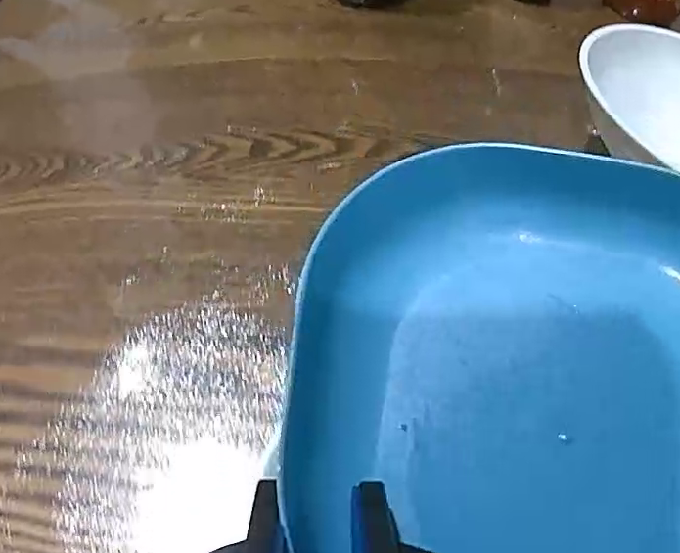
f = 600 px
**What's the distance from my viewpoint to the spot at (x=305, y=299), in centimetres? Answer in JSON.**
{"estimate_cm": 12.9}

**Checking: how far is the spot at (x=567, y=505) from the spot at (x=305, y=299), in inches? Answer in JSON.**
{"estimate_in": 2.9}

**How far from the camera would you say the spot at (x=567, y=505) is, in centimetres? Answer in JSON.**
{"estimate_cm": 12.1}

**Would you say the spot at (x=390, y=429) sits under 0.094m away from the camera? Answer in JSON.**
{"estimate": false}

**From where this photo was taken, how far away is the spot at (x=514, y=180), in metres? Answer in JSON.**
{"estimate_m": 0.148}

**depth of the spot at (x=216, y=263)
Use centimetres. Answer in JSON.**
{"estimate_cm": 24.8}

